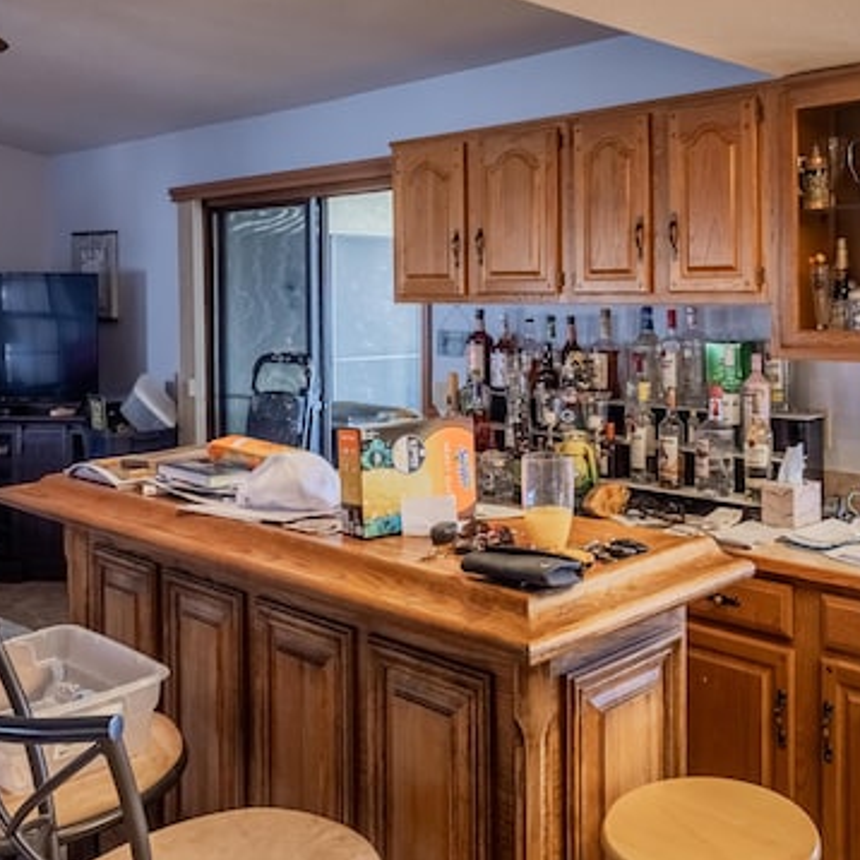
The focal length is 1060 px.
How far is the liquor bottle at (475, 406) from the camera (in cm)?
384.8
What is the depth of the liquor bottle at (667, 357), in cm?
327.7
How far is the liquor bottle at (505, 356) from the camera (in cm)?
378.5
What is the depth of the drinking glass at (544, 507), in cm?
194.9
